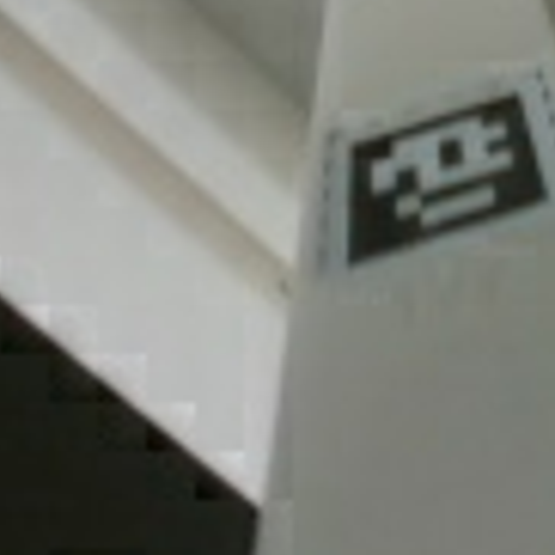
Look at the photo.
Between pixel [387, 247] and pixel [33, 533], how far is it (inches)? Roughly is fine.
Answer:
5 inches
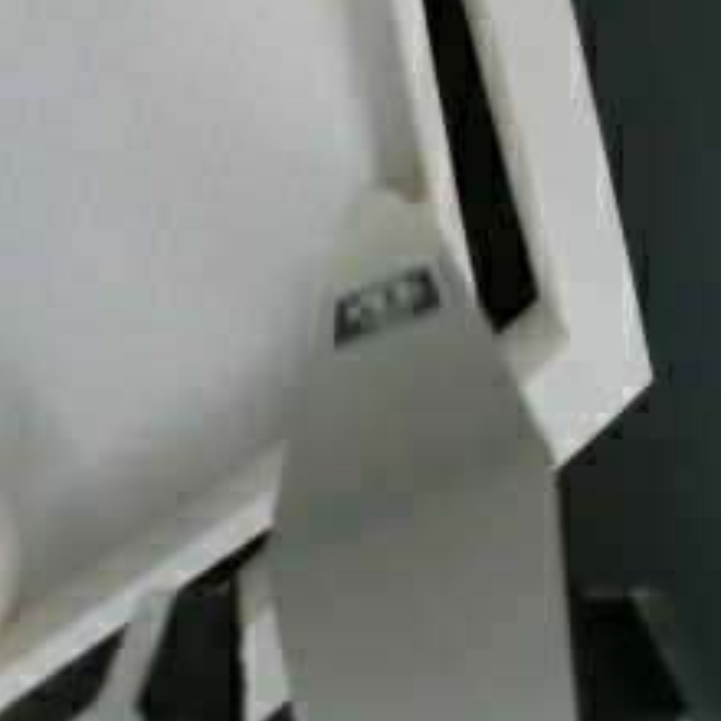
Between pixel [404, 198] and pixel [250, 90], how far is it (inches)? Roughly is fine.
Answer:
2 inches
